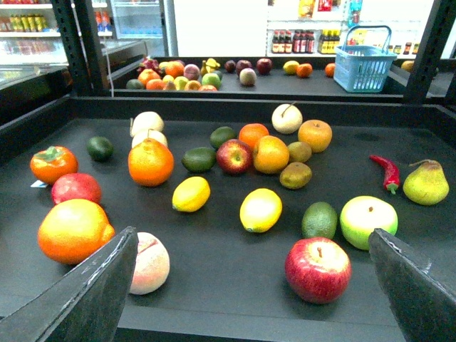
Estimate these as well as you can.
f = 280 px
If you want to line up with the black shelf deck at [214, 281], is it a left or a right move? Left.
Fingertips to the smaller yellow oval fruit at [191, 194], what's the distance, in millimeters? 436 mm.
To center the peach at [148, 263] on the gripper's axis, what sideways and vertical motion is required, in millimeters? 110 mm left, 208 mm down.
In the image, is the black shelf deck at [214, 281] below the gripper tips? Yes.
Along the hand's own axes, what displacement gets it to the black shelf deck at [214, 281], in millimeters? 28 mm left, 270 mm down, 201 mm forward.
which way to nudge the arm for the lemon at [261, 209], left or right Right.
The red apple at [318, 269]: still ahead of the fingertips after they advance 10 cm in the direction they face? Yes.
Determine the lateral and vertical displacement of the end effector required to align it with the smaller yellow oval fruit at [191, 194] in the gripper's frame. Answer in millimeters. 78 mm left, 229 mm down.
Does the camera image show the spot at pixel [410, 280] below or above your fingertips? Below.
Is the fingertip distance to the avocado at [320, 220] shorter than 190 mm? No.
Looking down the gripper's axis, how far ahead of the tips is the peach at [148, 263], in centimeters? 17.8 cm.
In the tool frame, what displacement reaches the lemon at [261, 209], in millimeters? 48 mm right, 226 mm down, 315 mm forward.
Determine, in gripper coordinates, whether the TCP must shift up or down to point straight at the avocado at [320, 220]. Down.
